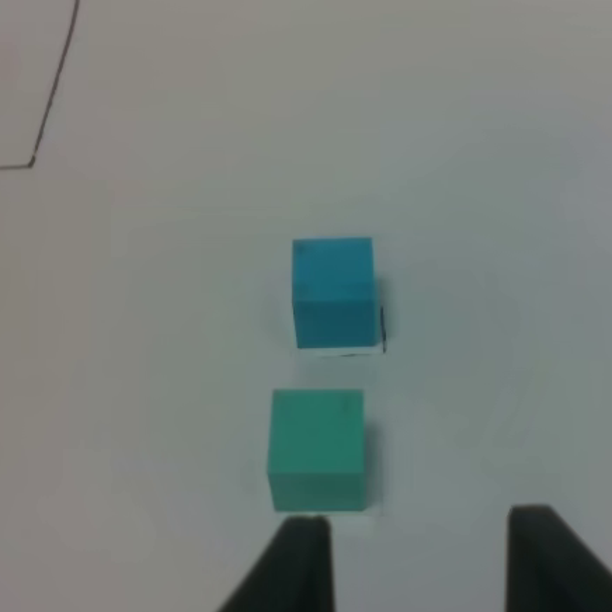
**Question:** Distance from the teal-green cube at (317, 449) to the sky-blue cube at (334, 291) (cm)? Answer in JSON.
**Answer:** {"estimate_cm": 8.5}

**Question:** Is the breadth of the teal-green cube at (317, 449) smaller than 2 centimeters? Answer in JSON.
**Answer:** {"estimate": false}

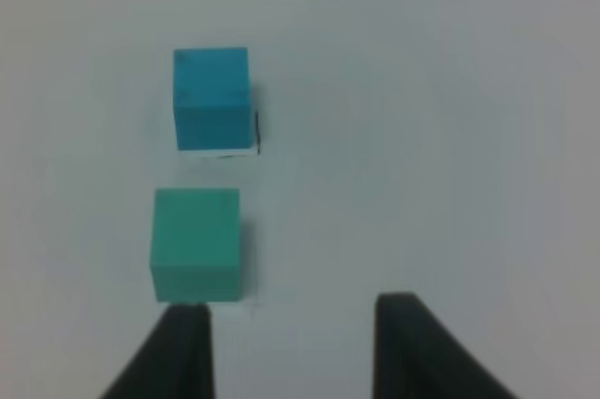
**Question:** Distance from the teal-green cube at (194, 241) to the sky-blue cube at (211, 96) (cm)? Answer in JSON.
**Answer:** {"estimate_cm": 8.4}

